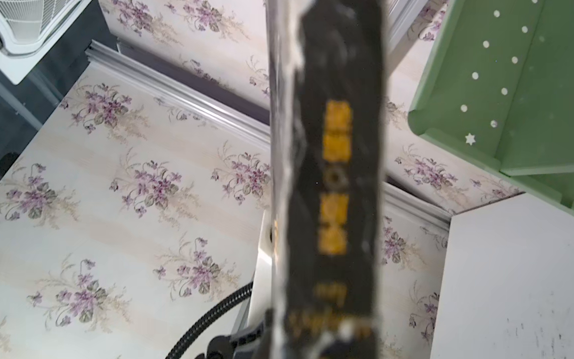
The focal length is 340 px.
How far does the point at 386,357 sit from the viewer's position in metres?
0.762

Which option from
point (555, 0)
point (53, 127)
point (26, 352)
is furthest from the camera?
point (53, 127)

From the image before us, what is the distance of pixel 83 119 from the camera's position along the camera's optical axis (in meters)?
0.760

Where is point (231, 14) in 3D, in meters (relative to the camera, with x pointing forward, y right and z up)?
(0.613, -0.102, 0.289)

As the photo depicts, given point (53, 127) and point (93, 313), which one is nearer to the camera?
point (93, 313)

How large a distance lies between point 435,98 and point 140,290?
65.7 centimetres

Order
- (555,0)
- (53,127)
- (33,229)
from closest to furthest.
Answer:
(555,0), (33,229), (53,127)

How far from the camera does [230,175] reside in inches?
31.35

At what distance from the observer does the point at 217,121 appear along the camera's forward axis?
2.668ft

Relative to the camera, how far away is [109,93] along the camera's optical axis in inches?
30.93

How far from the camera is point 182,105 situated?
0.805 m

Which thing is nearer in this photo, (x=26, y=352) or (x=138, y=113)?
(x=26, y=352)

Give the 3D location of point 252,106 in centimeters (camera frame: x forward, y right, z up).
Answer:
(85.7, -8.7, 17.8)

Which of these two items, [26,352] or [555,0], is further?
[26,352]

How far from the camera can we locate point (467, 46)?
280 mm

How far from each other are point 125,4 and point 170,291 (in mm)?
572

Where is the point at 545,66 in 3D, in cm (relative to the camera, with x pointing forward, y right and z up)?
(26.1, 21.2, 8.7)

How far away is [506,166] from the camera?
10.41 inches

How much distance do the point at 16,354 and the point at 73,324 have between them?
0.090 meters

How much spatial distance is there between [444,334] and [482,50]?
595 millimetres

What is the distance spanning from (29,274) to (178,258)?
0.871 ft

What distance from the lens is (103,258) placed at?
704 millimetres

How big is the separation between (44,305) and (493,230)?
2.856 feet
